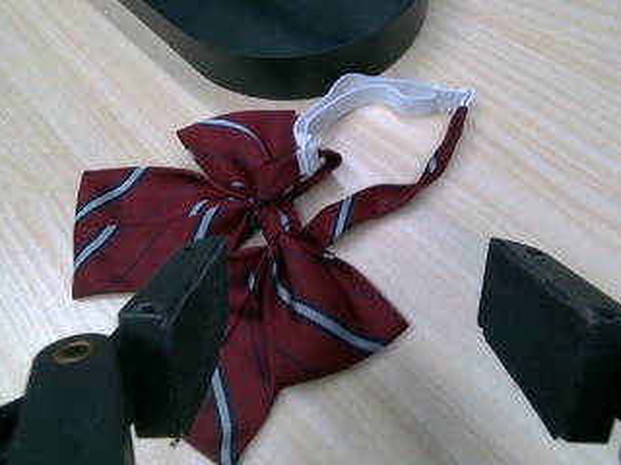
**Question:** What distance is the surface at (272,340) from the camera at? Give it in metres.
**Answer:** 0.163

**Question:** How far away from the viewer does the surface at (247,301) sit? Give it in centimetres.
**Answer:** 17.4

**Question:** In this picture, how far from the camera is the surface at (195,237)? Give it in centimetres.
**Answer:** 18.9

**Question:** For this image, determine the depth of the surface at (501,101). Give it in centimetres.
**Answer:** 21.2

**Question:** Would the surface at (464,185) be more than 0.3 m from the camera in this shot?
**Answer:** no

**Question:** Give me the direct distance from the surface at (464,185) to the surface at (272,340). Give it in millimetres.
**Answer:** 111

